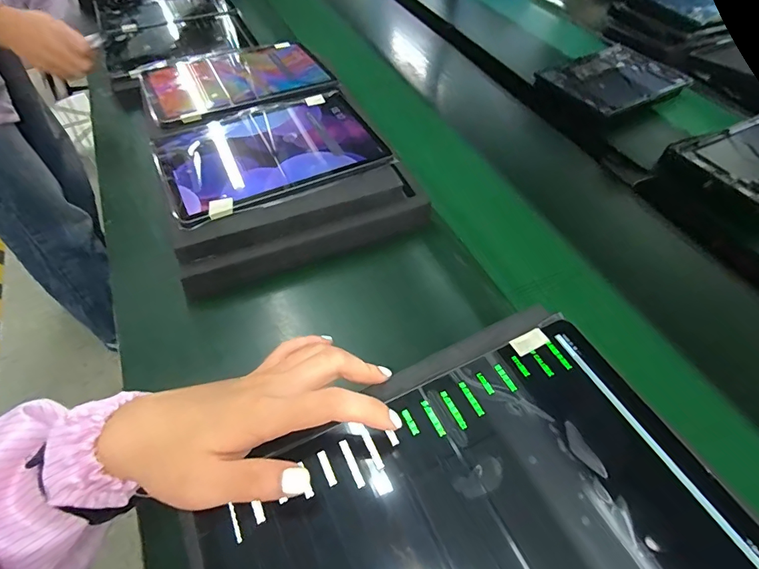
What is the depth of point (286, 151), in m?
0.513
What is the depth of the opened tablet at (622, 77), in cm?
75.7
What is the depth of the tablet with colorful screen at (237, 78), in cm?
61.9
